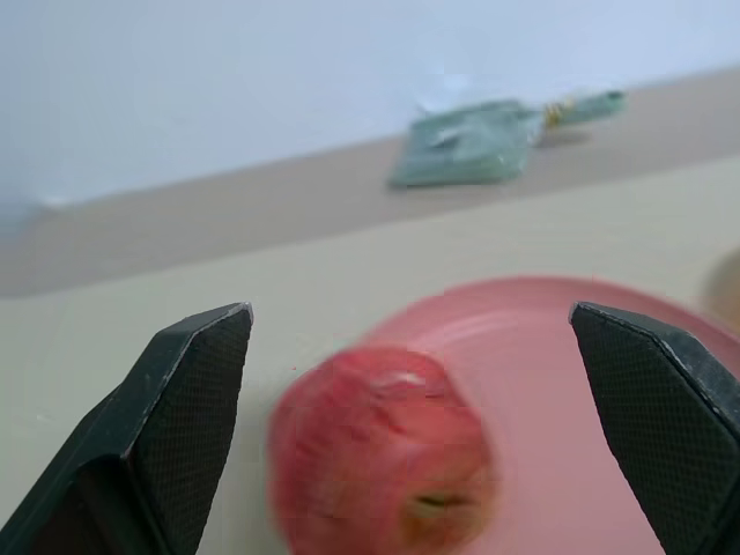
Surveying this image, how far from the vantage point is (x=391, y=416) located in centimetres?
14.1

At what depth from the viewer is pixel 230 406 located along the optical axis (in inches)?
3.40

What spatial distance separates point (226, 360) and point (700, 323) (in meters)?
0.210

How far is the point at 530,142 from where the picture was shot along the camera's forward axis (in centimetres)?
41.1

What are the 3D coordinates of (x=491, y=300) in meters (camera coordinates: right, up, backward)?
(0.067, -0.011, -0.251)

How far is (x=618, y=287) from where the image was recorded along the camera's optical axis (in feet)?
0.763

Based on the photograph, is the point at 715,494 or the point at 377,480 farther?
the point at 377,480

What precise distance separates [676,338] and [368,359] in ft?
0.328

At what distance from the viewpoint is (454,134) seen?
459 millimetres

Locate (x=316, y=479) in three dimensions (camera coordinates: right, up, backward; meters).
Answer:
(-0.017, -0.062, -0.140)

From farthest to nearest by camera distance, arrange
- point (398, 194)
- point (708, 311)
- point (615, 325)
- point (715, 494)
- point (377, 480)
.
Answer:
point (398, 194)
point (708, 311)
point (377, 480)
point (615, 325)
point (715, 494)

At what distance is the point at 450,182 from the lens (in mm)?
410

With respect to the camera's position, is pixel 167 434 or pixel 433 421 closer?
pixel 167 434

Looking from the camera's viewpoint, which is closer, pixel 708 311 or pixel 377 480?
pixel 377 480

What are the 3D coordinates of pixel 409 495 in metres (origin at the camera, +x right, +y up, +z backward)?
(0.012, -0.064, -0.135)

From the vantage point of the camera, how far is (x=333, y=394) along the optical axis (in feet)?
0.490

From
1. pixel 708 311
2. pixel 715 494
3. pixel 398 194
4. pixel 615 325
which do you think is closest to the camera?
pixel 715 494

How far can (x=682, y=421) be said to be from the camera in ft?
0.215

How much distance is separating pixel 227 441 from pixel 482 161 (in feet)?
1.205

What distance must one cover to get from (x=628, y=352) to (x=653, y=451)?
0.054 ft

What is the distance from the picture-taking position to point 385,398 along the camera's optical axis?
145mm

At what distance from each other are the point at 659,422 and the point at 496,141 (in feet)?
1.271

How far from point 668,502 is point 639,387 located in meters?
0.017
